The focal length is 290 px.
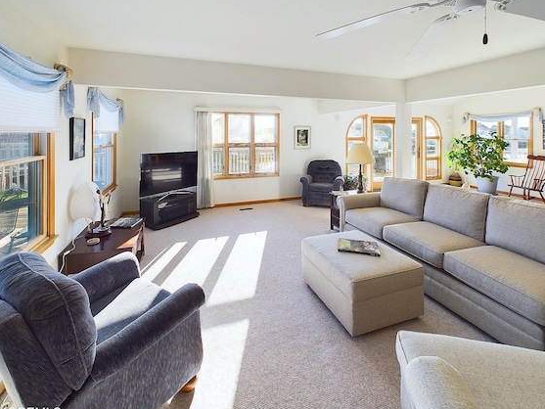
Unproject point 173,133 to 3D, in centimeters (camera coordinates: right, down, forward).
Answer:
(-207, -149, 609)

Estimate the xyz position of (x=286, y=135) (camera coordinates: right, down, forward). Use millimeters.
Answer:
(330, -1687, 7172)

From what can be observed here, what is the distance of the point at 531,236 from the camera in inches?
92.5

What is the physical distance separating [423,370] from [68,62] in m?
3.87

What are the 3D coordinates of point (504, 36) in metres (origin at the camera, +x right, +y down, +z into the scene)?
(2.25, -1.63, 2.90)

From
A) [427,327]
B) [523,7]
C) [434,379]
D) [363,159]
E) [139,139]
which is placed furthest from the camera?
[139,139]

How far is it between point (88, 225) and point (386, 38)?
3.66 metres

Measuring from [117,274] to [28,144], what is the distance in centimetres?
134

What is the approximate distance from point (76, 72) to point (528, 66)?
16.3 ft

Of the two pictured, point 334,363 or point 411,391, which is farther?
point 334,363

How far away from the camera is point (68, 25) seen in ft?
7.96

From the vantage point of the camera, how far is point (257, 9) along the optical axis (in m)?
2.15

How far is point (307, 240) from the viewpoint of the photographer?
2.98 m

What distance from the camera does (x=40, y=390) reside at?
1054 millimetres

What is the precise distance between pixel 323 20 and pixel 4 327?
2.69 m

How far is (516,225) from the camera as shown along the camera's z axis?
97.9 inches

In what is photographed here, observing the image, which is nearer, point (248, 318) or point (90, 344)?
point (90, 344)

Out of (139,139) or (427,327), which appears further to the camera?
(139,139)

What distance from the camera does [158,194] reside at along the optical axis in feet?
17.4

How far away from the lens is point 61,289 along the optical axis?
3.60 ft

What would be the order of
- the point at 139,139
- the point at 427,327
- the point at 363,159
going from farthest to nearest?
the point at 139,139 > the point at 363,159 > the point at 427,327

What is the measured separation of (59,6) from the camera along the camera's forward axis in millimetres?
2065

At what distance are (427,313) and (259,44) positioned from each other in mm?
2927
